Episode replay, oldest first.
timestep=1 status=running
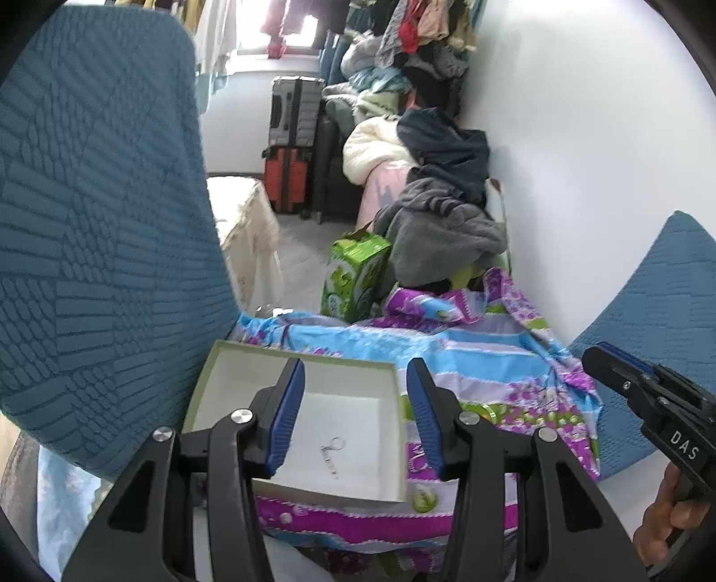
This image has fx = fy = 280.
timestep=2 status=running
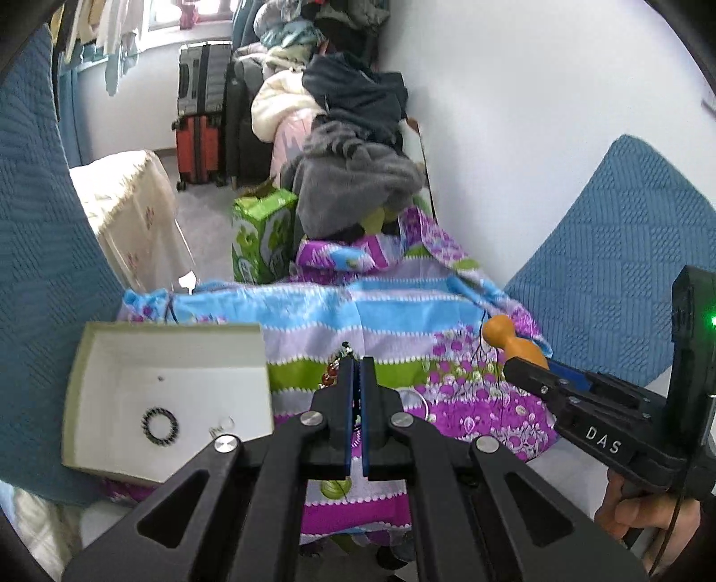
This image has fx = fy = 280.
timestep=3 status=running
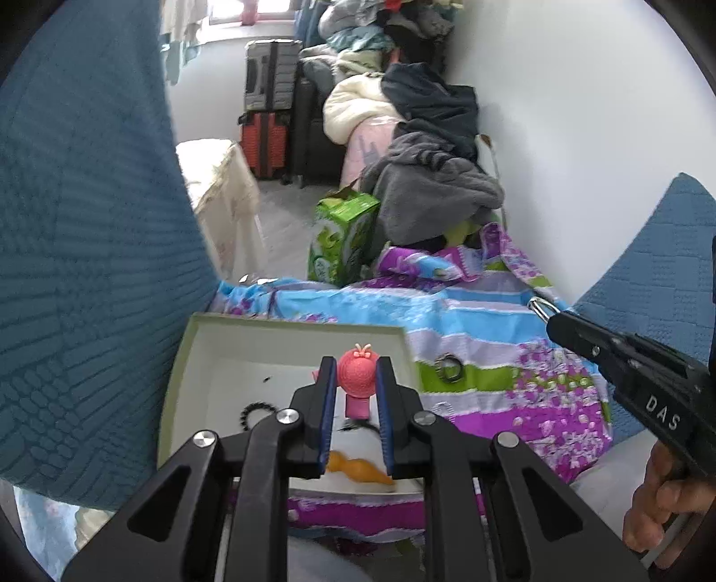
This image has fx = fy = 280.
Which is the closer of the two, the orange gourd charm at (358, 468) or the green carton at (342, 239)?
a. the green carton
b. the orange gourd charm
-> b. the orange gourd charm
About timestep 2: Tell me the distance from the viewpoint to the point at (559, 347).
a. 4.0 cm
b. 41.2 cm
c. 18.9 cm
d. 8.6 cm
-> b. 41.2 cm
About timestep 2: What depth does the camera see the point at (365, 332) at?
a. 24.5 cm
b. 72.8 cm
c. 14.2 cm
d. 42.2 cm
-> d. 42.2 cm
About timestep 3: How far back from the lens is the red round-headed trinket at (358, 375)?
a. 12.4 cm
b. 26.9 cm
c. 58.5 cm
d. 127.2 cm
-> a. 12.4 cm
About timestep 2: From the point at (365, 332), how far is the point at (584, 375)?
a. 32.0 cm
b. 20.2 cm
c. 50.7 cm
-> a. 32.0 cm
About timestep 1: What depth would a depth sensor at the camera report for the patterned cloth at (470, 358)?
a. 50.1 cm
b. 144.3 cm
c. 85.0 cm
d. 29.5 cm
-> a. 50.1 cm
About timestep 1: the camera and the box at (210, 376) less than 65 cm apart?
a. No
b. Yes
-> b. Yes
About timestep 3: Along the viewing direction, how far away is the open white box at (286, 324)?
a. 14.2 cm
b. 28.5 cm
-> b. 28.5 cm
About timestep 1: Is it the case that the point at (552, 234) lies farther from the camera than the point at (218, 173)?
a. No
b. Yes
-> a. No
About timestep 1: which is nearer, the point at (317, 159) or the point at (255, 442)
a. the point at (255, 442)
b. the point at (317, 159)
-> a. the point at (255, 442)
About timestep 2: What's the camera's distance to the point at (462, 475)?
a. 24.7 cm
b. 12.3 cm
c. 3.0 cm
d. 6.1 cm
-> d. 6.1 cm
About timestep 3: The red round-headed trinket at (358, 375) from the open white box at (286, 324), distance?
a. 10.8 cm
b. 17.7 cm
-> b. 17.7 cm
